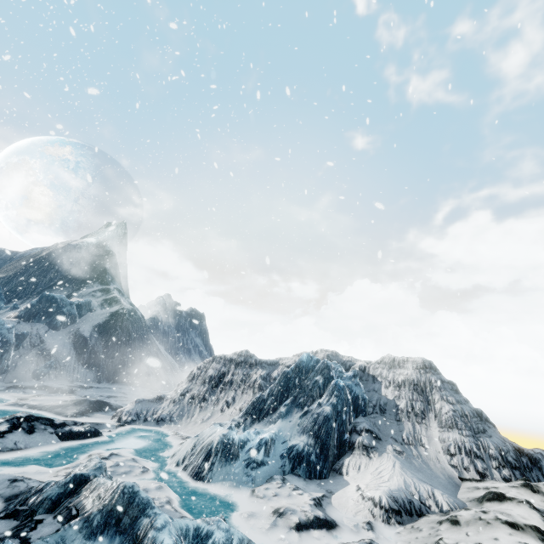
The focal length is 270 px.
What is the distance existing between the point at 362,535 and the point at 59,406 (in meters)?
18.5

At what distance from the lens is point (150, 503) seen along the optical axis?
5.51 meters

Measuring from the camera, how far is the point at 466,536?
21.5ft

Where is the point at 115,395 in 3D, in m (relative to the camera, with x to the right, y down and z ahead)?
(-14.50, 11.43, 25.14)

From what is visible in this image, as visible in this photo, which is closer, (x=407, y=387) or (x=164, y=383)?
(x=407, y=387)

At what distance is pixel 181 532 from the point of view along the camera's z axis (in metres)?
5.30

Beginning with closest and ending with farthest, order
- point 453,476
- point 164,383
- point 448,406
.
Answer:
point 453,476
point 448,406
point 164,383

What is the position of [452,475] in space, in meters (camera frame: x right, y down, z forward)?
(7.06, 7.96, 10.63)

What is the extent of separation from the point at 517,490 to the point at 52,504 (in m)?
13.3

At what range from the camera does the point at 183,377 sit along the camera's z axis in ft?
160

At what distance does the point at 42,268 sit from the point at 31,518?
56.6 m

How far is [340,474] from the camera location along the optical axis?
10625mm

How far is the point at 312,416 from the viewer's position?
43.2ft

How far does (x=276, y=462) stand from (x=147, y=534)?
267 inches

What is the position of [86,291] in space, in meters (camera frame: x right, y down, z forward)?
(-30.53, 3.28, 44.72)

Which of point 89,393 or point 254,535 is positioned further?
point 89,393

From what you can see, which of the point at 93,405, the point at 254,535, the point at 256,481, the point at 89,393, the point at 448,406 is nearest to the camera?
the point at 254,535

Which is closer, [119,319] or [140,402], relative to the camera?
[140,402]

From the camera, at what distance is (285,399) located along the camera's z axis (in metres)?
15.0

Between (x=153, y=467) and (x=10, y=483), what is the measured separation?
4220mm

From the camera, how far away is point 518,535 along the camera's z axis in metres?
6.30

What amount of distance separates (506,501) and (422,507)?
240 centimetres

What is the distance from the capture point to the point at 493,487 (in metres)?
9.43
